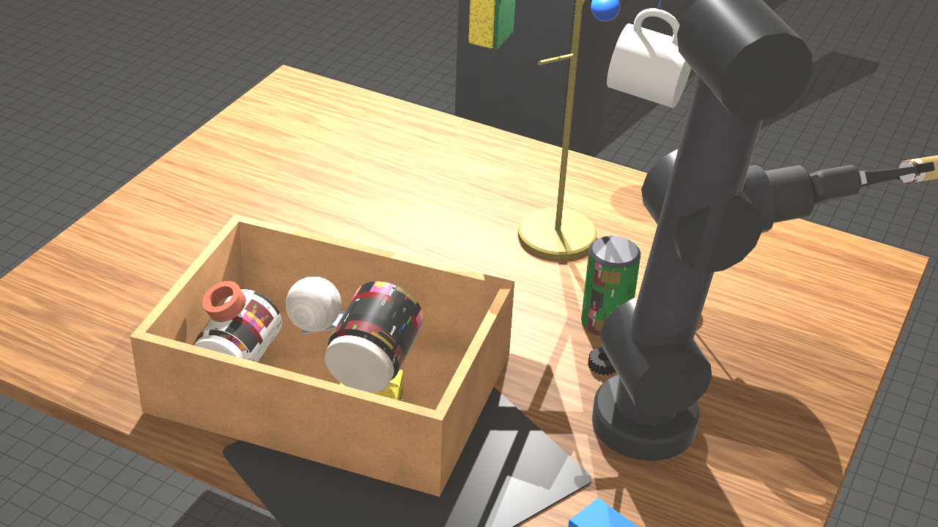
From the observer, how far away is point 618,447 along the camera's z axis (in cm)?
155.7

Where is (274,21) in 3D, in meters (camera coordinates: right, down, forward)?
(-0.605, -0.753, 4.116)

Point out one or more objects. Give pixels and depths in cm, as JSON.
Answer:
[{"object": "mug", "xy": [649, 62], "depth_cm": 164.8}, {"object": "ball", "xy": [313, 304], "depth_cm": 156.7}]

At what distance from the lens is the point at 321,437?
1507mm

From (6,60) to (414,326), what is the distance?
2740 millimetres

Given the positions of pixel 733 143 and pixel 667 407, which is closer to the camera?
pixel 733 143

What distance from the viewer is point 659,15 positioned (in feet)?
5.380

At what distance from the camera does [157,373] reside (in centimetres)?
153.7

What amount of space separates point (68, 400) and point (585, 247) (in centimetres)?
72.6

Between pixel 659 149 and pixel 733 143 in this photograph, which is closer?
pixel 733 143

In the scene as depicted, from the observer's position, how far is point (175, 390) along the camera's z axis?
1544 millimetres

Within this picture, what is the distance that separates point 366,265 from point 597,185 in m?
0.488

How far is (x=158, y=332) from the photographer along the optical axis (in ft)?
5.101

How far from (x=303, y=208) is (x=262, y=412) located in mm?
493

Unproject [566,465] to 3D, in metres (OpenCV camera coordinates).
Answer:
(0.114, 0.235, 1.544)

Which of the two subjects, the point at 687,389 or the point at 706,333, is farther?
the point at 706,333

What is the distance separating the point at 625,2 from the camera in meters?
4.307

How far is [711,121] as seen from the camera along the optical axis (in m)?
1.321
